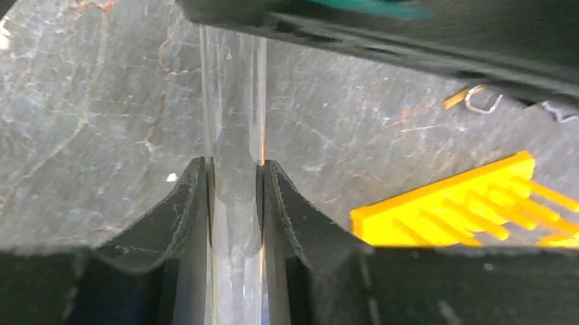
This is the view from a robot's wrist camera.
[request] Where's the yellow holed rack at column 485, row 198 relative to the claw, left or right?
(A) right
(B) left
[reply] A
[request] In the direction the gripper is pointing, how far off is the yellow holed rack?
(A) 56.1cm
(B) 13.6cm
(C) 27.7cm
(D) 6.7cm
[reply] B
